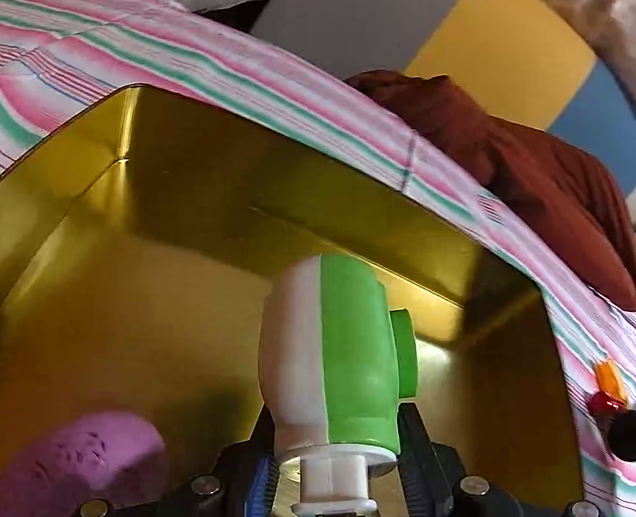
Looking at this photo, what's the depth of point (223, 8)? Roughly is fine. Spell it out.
Twenty-four inches
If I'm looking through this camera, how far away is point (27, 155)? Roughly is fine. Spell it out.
Five inches
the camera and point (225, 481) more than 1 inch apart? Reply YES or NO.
YES
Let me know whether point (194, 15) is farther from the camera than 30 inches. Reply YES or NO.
NO
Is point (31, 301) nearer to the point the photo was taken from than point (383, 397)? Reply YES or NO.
NO
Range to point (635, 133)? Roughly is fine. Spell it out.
Thirty-one inches
